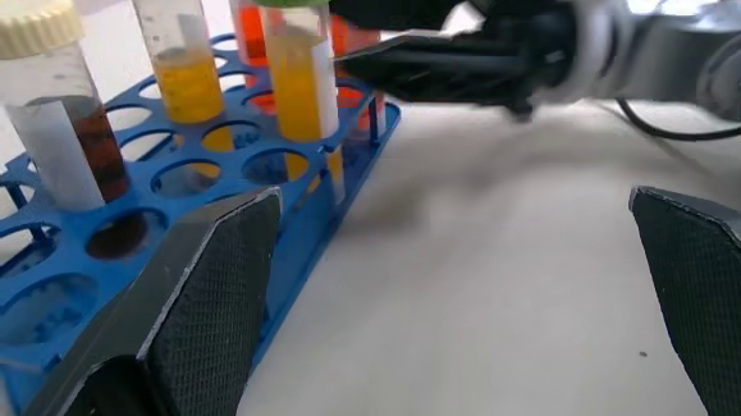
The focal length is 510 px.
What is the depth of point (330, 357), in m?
0.19
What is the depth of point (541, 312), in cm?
20.8
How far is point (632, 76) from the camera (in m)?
0.27
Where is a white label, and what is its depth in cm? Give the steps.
Position in the image: (44, 127)
Endpoints: (35, 164), (80, 145)
Apparent size = √((80 − 35)² + (164 − 145)²) = 49 px
Actual size ≈ 1.6 cm
Depth = focal length × actual size ÷ apparent size = 510 × 1.6 ÷ 49 = 16.7 cm
